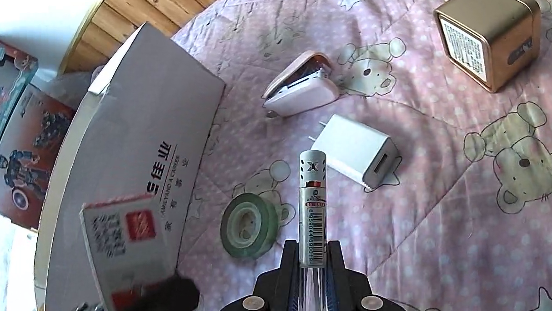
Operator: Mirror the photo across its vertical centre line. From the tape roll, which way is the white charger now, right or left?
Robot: Left.
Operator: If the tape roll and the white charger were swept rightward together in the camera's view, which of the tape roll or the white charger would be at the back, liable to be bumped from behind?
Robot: The tape roll.
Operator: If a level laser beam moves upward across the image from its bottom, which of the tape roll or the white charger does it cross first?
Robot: The tape roll.
